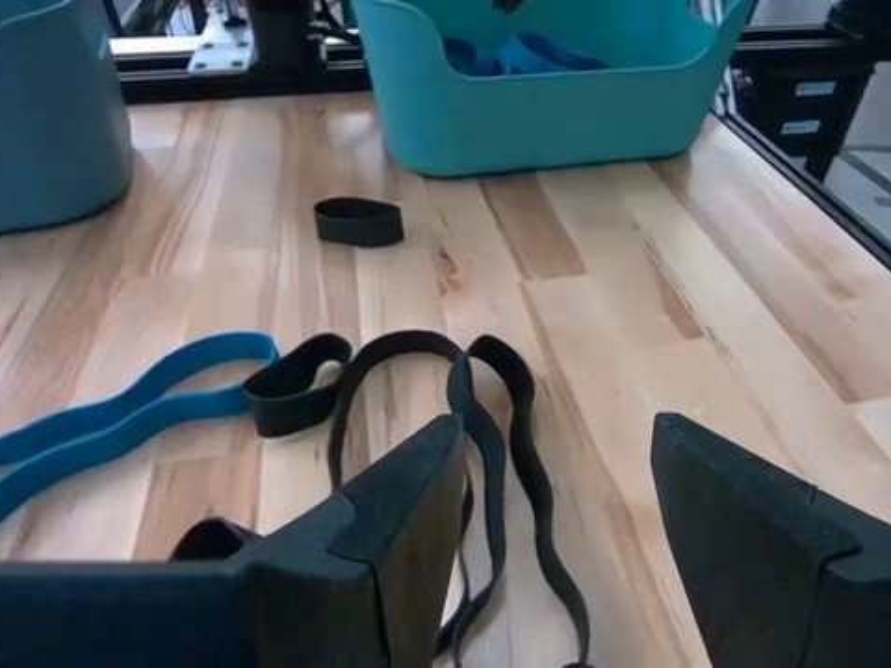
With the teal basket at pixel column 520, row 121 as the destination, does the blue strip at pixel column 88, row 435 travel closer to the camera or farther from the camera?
farther
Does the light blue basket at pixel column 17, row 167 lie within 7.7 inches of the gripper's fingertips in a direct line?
no
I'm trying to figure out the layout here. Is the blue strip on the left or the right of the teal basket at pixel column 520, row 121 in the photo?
left
